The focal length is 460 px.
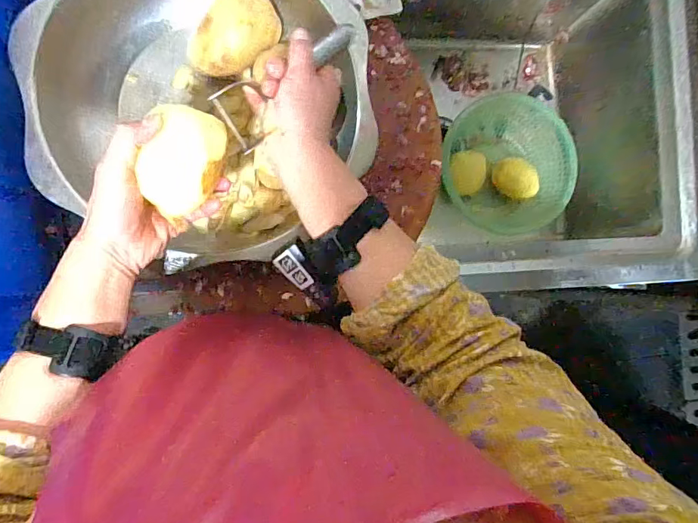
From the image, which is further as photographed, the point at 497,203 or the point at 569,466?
the point at 497,203

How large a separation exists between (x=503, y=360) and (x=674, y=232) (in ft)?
1.86

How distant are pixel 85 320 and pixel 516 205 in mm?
767

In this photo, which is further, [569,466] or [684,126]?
[684,126]

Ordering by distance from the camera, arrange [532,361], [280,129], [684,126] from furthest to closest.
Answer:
[684,126], [280,129], [532,361]

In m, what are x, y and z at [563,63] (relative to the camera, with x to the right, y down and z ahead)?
(0.416, -0.385, 0.903)

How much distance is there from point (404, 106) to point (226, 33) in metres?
0.23

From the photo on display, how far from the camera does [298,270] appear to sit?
41.3 cm

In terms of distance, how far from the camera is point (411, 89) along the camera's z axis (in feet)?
1.95

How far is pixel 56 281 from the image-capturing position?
0.35 m

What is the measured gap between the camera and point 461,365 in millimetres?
335

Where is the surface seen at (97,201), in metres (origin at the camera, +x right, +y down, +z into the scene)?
(-0.195, -0.047, 0.353)

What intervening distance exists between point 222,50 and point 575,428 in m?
0.48

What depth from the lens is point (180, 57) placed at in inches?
21.20

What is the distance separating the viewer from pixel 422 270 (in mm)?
359

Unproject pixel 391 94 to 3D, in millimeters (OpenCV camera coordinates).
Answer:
(54, -213, 590)

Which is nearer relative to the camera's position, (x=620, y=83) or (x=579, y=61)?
(x=620, y=83)

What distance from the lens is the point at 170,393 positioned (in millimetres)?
292

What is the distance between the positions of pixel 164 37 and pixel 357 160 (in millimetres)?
271

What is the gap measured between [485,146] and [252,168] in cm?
54.8

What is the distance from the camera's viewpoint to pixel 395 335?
368 mm

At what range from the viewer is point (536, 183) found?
86.3 cm

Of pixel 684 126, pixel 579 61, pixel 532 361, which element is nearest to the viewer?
pixel 532 361
